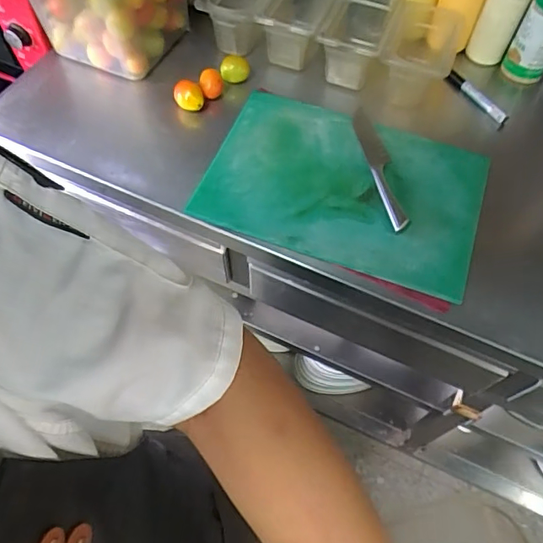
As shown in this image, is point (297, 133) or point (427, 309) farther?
point (297, 133)

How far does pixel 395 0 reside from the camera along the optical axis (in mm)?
800

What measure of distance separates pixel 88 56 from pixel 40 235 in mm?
707

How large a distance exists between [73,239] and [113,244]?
22 millimetres

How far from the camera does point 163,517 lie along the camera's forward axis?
374 mm

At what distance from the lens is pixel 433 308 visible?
0.62 m

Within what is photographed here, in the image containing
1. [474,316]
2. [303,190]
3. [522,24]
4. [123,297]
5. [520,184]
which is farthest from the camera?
[520,184]

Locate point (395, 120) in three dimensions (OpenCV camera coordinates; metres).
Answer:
(0.214, -0.261, 0.824)

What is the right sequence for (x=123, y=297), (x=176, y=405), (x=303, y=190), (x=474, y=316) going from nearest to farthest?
(x=123, y=297) < (x=176, y=405) < (x=474, y=316) < (x=303, y=190)

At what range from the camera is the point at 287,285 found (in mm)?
744

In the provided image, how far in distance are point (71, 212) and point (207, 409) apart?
0.13 m

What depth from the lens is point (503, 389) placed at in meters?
0.73

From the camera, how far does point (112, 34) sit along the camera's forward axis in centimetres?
73.7

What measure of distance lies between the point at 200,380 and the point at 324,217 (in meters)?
0.44

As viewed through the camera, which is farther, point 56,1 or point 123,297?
point 56,1

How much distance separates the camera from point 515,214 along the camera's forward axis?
1.07m

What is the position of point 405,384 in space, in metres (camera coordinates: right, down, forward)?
(0.292, 0.242, 1.064)

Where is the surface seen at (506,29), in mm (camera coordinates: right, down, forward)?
(390, -403, 783)

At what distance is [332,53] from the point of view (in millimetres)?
754

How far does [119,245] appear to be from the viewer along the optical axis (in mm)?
252

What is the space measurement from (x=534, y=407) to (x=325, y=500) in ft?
1.97

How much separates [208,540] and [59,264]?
0.35m

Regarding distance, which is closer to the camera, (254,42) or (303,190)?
(303,190)
